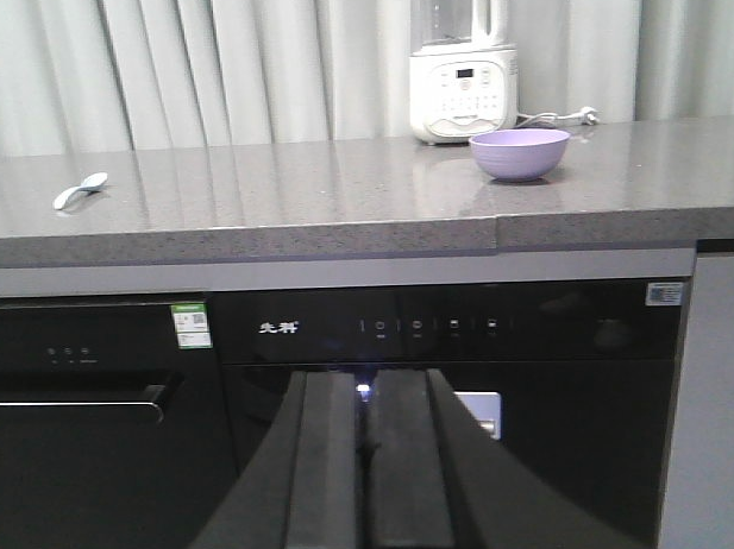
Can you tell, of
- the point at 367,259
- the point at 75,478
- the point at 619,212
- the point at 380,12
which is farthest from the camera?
the point at 380,12

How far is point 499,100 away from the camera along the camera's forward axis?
1.07 meters

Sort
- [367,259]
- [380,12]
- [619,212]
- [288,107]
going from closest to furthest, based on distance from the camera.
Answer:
[619,212], [367,259], [380,12], [288,107]

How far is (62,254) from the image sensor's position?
773 mm

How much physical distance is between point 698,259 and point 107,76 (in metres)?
1.25

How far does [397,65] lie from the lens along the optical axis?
125.0cm

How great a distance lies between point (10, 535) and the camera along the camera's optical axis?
95.8 cm

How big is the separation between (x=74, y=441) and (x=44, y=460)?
65 millimetres

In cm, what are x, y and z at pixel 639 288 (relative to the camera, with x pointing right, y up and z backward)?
(33.0, -1.6, -72.2)

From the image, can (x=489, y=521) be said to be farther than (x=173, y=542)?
No

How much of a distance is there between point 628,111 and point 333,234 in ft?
2.74

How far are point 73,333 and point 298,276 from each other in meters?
0.33

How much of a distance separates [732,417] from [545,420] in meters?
0.23

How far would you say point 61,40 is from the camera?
1325mm

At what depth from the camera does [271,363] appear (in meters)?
0.81

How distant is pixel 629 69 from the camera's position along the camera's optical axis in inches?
47.35

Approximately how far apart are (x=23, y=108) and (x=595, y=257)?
134.6 cm

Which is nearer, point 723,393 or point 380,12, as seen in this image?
point 723,393

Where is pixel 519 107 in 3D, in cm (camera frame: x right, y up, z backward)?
(32.7, 36.0, -126.2)

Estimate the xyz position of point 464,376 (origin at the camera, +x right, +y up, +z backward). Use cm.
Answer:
(13.0, -13.6, -79.1)

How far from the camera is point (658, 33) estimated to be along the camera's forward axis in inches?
47.08

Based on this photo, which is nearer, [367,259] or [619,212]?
[619,212]

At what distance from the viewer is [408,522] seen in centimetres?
7.9
